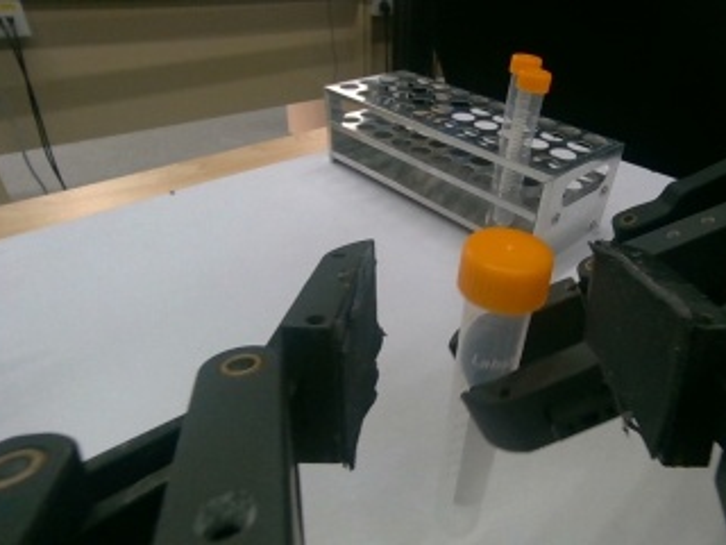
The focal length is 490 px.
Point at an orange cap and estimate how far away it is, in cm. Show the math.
Position in the image: (504, 257)
Opposite edges: (462, 262), (547, 279)
Size in pixels = √((547 − 462)² + (279 − 262)²) = 87 px
Physical size ≈ 1.9 cm
Distance = focal length × physical size / size in pixels = 490 × 1.9 / 87 = 10.7 cm
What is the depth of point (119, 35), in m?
1.272
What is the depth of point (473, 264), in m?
0.110
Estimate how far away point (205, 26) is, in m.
1.391
